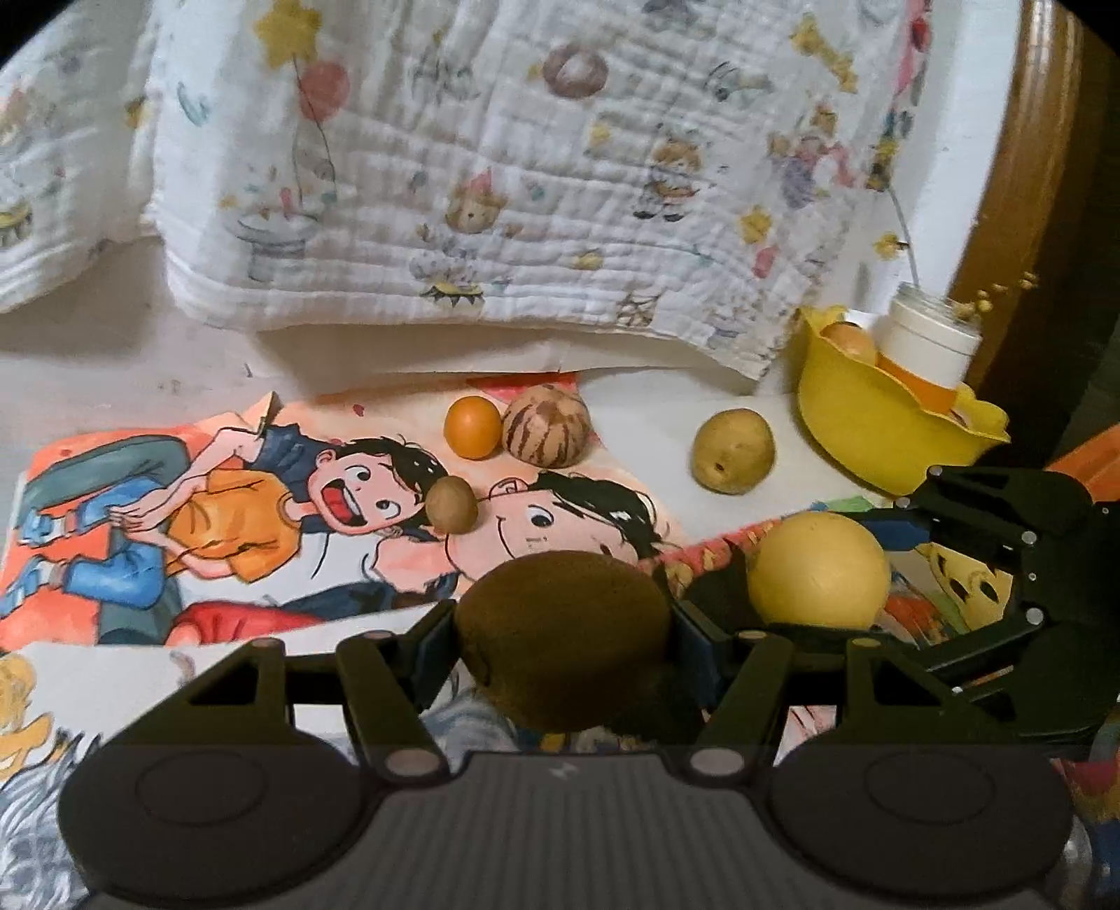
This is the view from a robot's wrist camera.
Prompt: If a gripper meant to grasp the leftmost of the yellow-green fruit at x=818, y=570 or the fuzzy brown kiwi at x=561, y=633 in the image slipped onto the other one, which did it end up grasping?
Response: the yellow-green fruit

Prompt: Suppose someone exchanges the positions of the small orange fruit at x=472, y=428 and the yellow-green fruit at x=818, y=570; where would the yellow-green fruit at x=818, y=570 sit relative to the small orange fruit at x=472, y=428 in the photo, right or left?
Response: left

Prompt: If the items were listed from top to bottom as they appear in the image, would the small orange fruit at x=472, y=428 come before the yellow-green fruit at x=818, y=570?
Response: yes

